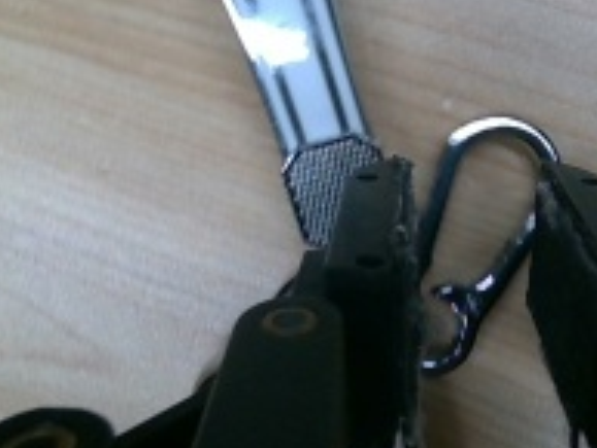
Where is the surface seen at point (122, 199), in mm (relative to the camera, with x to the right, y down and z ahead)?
(-30, -4, 123)

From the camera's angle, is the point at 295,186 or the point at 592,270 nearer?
the point at 592,270

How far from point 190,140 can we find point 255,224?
18mm

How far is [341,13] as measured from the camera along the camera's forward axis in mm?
114

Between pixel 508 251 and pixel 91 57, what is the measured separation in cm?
7.9

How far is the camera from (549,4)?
0.355 feet

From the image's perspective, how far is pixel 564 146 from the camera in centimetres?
11.1

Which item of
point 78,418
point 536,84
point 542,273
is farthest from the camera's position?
point 536,84

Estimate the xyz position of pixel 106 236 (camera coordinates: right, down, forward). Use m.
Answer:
(-0.032, 0.002, 0.124)

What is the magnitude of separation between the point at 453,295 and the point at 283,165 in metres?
0.04

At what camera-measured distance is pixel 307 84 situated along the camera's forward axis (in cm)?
10.9

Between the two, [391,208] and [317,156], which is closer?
[391,208]

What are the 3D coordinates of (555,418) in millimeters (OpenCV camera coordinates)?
(46, 35, 117)

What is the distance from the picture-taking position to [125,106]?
121 mm

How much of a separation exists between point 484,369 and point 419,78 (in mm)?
53

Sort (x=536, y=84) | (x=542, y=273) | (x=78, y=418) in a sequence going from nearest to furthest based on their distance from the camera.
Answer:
1. (x=78, y=418)
2. (x=542, y=273)
3. (x=536, y=84)

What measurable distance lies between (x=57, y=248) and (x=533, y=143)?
85 mm

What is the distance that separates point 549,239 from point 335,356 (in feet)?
0.12

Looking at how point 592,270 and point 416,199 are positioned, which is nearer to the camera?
point 592,270

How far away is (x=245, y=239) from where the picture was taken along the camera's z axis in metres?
0.12

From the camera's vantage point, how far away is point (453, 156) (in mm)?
113

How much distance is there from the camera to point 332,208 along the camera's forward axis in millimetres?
107

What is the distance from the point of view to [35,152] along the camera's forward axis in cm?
12.4
